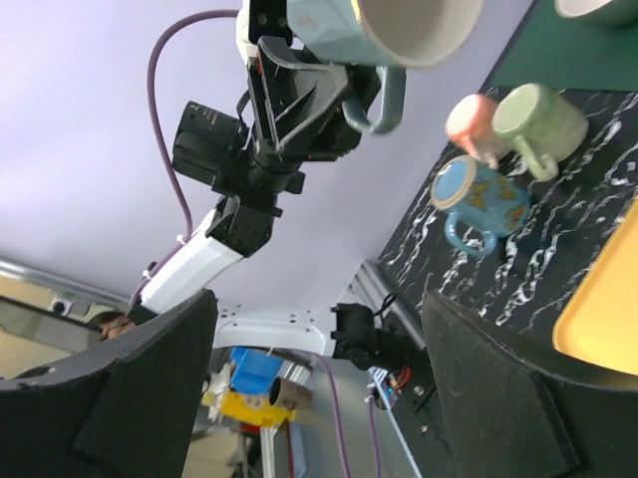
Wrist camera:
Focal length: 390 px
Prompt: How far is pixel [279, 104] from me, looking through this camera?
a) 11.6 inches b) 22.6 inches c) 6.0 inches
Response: a)

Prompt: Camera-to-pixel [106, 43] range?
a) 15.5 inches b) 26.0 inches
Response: b)

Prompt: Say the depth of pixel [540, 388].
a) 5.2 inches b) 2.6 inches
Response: b)

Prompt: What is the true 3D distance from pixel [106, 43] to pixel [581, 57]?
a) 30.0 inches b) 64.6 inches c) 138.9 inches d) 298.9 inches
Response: a)

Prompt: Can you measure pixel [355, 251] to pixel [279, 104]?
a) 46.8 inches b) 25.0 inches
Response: b)

